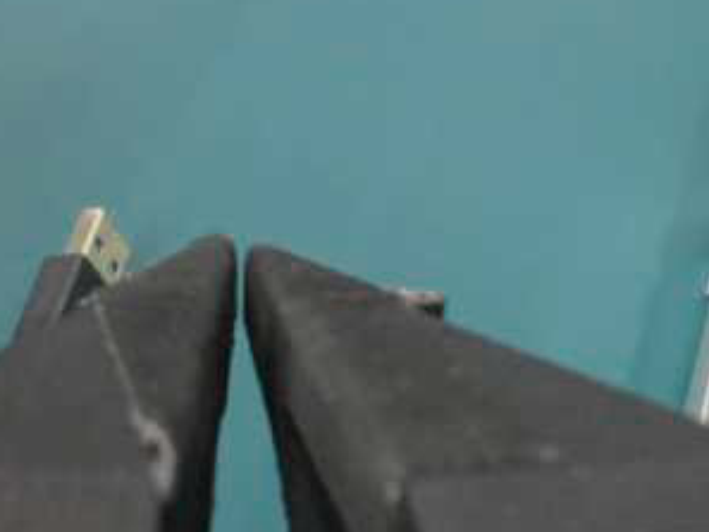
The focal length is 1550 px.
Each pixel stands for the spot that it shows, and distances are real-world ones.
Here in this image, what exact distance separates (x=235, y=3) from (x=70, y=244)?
0.253ft

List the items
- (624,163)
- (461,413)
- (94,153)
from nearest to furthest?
(461,413) → (94,153) → (624,163)

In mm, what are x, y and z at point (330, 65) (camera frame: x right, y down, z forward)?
(-5, -41, 320)

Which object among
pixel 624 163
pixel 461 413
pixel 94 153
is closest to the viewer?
pixel 461 413

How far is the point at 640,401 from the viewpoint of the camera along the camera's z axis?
0.104 m

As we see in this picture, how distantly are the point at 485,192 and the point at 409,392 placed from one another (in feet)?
0.681

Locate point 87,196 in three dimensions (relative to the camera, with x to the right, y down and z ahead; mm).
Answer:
(-49, -13, 284)

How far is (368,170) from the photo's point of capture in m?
0.303

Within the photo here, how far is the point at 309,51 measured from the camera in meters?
0.321

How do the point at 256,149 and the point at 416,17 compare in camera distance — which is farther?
the point at 416,17

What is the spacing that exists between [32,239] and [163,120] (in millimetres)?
39

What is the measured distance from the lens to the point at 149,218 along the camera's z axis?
0.931 ft

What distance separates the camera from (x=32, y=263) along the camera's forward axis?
274mm

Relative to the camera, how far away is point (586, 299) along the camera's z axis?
11.74 inches

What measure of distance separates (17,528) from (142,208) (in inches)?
8.09

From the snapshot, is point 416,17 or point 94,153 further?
point 416,17

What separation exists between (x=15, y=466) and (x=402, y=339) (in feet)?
0.109

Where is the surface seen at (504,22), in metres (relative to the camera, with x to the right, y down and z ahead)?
(0.033, -0.054, 0.345)

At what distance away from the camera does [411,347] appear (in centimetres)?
11.6

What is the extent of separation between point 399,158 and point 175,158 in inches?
1.79

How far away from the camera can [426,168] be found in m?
0.308

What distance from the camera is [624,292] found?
303 mm

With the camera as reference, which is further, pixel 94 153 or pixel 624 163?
pixel 624 163
